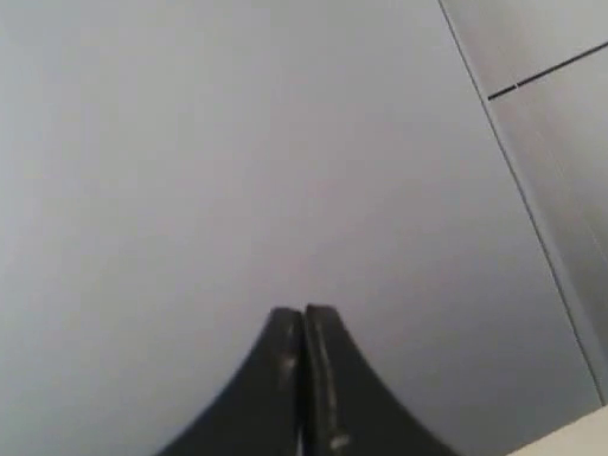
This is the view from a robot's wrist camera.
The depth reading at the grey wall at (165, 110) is 0.765m.
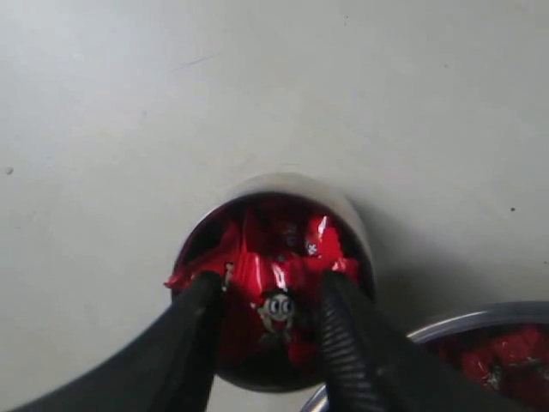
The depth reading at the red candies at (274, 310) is 0.128m.
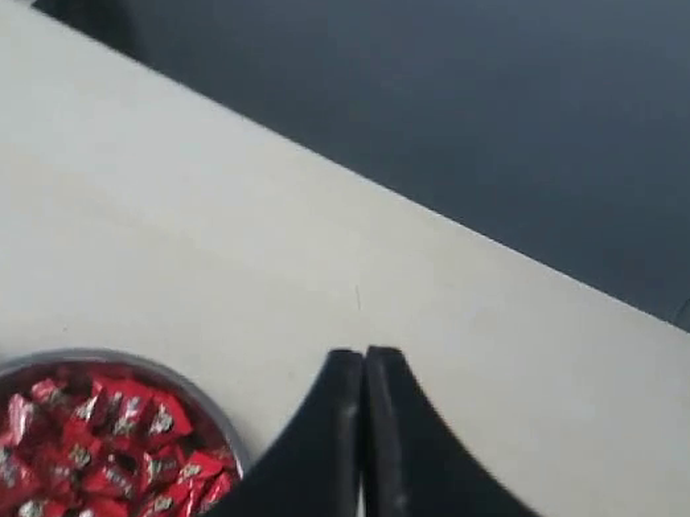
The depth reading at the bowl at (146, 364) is 0.464m.
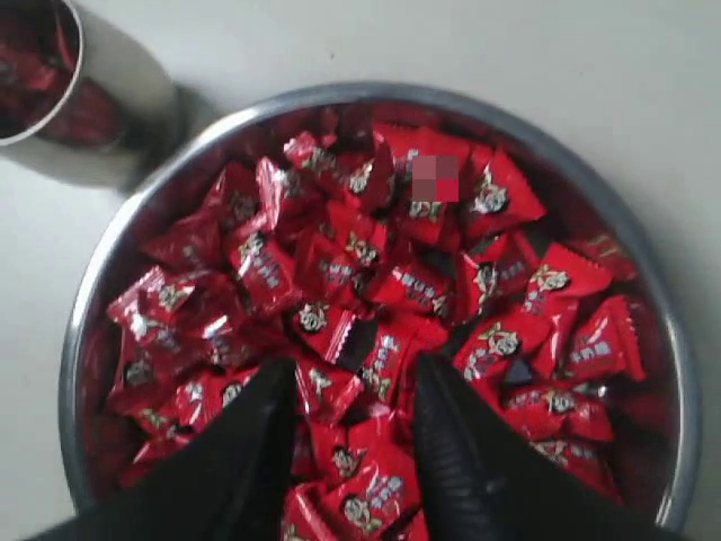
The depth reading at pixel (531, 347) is 0.202m.
